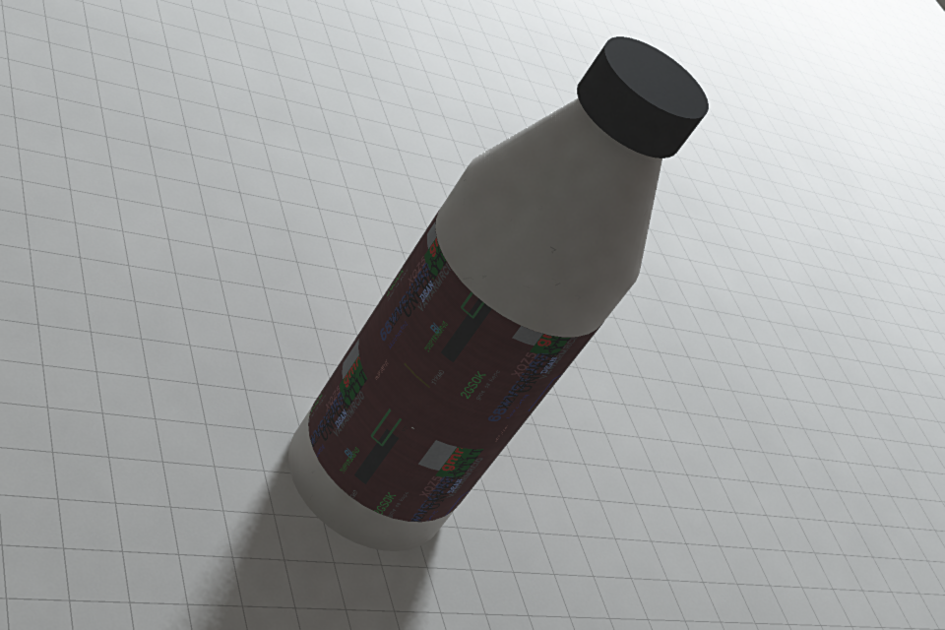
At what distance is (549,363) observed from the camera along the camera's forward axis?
1.232 ft

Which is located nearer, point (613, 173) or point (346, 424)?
point (613, 173)

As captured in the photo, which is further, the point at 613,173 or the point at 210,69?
the point at 210,69

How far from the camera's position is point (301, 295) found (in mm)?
483

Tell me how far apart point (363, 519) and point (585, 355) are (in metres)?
0.156

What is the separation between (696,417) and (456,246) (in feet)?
0.706

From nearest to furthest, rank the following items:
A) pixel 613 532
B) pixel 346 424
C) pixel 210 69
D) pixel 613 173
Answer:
pixel 613 173, pixel 346 424, pixel 613 532, pixel 210 69

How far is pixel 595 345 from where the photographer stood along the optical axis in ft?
1.803

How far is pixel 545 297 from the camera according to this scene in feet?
1.169

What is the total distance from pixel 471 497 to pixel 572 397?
0.259 ft

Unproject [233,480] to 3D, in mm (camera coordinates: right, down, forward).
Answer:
(-69, 48, 411)

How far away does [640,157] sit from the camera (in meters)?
0.346

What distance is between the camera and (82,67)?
1.678ft

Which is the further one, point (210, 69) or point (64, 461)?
point (210, 69)

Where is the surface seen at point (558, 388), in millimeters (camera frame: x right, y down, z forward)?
(31, 27, 519)

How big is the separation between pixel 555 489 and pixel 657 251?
0.177 metres

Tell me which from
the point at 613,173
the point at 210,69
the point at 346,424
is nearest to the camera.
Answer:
the point at 613,173

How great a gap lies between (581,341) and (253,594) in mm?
113

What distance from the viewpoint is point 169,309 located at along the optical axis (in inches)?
17.60

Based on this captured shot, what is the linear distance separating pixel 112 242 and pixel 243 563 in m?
0.123

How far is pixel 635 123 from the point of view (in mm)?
337

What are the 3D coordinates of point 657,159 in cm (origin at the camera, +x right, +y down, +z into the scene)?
(4.5, -3.8, 35.0)

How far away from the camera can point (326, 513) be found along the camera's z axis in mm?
415
